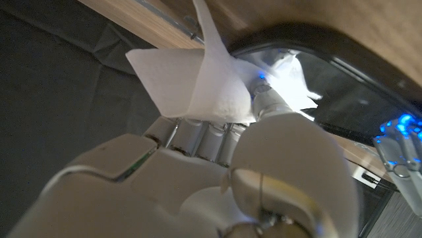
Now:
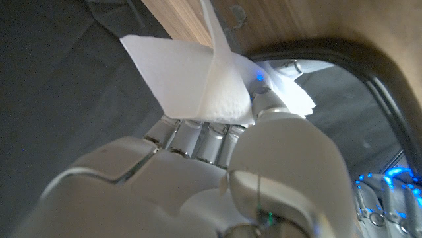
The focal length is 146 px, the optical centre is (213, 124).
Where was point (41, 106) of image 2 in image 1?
[90, 148]
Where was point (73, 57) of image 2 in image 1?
[97, 101]
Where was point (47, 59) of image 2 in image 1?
[82, 111]
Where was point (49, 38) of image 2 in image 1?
[77, 95]
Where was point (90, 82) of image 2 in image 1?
[116, 116]
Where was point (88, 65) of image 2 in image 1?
[110, 103]
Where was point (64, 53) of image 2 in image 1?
[91, 101]
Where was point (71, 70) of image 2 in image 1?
[100, 112]
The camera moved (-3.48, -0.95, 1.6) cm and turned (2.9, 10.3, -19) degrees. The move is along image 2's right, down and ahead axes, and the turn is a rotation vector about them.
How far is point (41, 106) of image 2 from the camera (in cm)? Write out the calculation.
In image 1: (90, 148)
Lens distortion: small
Without the rotation = (90, 148) rotated by (-2.9, -10.3, 19) degrees = (33, 106)
Parallax in x = 33 - 41 = -8 px, too small to triangulate
Depth by eye ≈ 34.0 cm
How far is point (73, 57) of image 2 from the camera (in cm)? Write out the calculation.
In image 1: (97, 101)
Lens distortion: small, but non-square pixels can throw off triangulation
Depth by eye ≈ 33.6 cm
